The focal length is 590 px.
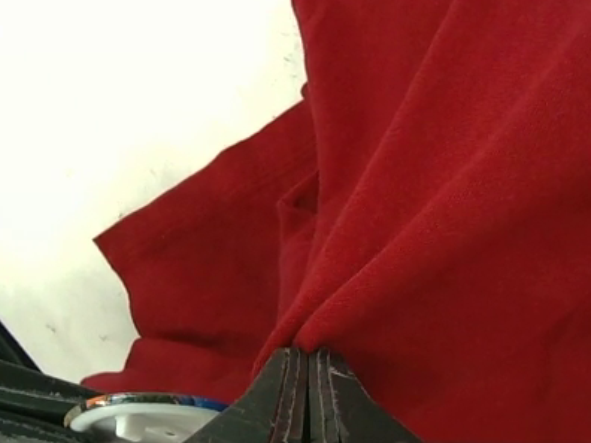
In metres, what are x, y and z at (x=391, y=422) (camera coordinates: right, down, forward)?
(0.015, 0.031, 0.089)

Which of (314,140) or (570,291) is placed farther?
(314,140)

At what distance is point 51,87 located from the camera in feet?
1.20

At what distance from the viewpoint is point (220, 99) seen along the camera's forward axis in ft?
0.96

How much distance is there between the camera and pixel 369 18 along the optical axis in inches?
8.83

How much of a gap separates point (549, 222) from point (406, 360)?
0.169ft

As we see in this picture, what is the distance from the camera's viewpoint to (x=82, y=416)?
0.14 meters

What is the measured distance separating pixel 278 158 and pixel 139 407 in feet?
0.47

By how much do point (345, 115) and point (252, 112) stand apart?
0.07 metres

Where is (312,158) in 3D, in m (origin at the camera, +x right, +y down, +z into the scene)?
(0.007, -0.026, 0.249)

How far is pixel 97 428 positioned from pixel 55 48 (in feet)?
0.93

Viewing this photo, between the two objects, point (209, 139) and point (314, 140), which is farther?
point (209, 139)

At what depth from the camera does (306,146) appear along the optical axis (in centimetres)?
25.1

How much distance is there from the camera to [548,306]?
161 millimetres

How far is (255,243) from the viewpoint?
0.880ft

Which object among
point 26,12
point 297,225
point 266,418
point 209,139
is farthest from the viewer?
point 26,12

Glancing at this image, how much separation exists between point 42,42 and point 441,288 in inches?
12.43

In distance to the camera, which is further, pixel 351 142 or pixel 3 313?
pixel 3 313

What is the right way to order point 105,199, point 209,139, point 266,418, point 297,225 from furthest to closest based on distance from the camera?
point 105,199
point 209,139
point 297,225
point 266,418

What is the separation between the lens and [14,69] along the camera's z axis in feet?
1.26

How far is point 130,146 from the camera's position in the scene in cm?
33.0

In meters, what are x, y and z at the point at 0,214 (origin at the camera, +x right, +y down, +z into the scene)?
(-0.202, -0.005, 0.408)
